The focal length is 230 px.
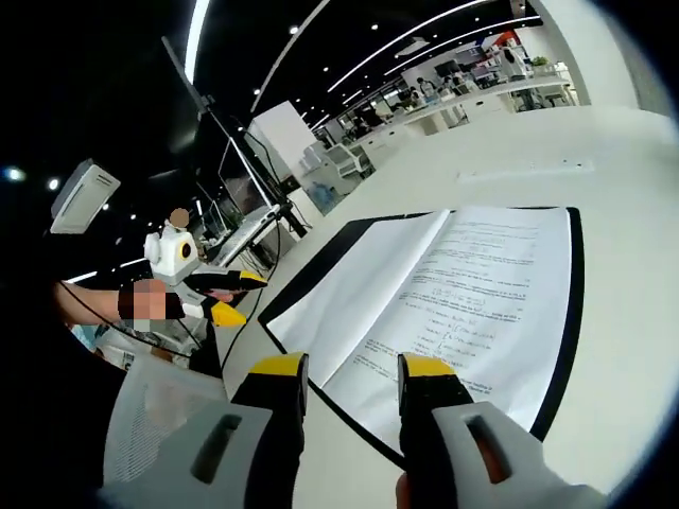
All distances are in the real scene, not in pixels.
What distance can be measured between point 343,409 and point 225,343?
0.389 metres

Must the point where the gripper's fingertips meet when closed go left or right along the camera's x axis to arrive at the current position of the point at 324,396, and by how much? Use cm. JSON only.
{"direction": "left", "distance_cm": 2.9}

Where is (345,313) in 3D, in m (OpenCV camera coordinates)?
(-0.004, 0.070, 0.283)

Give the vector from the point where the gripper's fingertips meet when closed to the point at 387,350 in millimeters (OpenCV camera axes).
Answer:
(33, 25, 72)

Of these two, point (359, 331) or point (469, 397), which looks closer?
point (469, 397)

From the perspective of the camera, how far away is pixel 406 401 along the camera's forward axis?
7.7 centimetres

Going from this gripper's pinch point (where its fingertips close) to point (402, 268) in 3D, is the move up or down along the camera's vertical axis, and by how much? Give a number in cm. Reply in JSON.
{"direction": "up", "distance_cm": 4.9}

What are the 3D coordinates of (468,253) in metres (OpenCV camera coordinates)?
(0.135, -0.006, 0.227)

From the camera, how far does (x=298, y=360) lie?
9.4cm

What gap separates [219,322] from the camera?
254 mm

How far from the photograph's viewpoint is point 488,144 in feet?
1.508

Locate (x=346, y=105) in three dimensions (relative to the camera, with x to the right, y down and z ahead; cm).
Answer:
(-4.7, -383.3, 464.0)

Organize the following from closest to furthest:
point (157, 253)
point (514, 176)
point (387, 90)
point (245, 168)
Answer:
point (157, 253), point (514, 176), point (245, 168), point (387, 90)

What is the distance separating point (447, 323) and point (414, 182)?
43.2 cm

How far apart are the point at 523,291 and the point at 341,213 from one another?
565 mm

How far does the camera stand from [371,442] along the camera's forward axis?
0.446ft

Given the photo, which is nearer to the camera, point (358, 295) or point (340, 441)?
point (340, 441)

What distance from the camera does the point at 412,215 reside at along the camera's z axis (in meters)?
0.399

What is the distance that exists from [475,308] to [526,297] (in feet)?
0.165

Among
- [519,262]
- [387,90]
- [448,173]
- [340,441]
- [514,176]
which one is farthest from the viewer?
[387,90]

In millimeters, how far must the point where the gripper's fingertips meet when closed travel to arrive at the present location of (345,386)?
89

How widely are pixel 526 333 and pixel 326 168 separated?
3.875 metres

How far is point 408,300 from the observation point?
0.760ft

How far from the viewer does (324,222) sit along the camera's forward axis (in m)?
0.699

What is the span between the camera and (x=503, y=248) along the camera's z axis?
0.202 m

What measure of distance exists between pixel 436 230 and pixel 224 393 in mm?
437

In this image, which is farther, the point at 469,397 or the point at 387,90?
the point at 387,90
